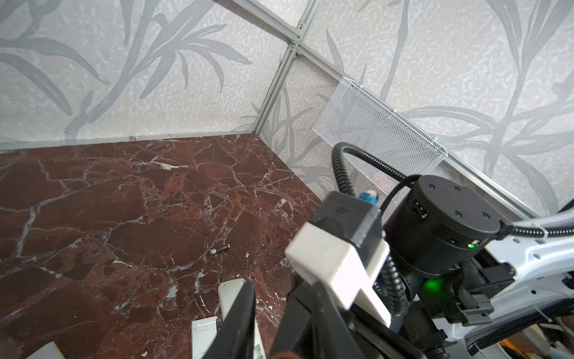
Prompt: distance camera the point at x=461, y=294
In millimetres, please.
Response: 182 millimetres

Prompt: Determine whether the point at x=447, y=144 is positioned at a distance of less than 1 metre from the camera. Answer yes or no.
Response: yes

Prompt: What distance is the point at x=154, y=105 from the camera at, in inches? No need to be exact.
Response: 21 inches

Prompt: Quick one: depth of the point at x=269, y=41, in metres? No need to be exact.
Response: 0.69 metres

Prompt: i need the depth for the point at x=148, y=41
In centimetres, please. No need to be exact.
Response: 45 centimetres

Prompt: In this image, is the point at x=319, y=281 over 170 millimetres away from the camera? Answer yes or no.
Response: no

